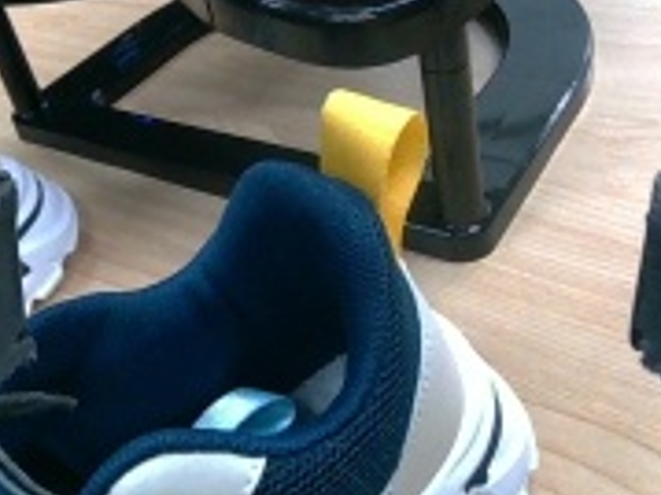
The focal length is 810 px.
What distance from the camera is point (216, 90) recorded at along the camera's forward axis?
0.42m

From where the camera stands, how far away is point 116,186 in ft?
1.21

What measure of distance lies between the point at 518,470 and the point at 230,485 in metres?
0.09

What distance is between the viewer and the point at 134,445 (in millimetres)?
142

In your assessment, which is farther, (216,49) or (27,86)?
(216,49)

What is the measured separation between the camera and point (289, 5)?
0.25 m

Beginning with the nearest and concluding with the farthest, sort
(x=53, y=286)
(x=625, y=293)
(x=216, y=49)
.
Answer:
(x=625, y=293) → (x=53, y=286) → (x=216, y=49)

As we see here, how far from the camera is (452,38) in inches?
9.66

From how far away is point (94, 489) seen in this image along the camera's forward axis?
0.14 m

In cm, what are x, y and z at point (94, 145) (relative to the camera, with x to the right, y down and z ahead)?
(-11.6, -5.0, 38.3)

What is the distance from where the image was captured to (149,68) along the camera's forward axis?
44.6 centimetres

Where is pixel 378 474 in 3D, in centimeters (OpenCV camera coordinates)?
(0.9, 4.5, 16.7)

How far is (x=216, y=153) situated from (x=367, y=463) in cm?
21.8

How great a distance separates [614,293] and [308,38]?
131 millimetres

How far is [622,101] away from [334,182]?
0.23 metres

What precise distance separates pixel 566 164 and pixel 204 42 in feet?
0.77

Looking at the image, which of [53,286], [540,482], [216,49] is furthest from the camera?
[216,49]

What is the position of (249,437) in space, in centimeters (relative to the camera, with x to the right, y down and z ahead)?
(-1.5, 3.4, 14.8)

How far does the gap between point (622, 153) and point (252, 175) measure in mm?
196

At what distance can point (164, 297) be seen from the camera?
19.2 centimetres

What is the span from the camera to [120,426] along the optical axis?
194mm

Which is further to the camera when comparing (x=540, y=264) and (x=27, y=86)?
(x=27, y=86)

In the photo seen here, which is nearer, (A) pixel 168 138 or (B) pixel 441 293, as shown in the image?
(B) pixel 441 293
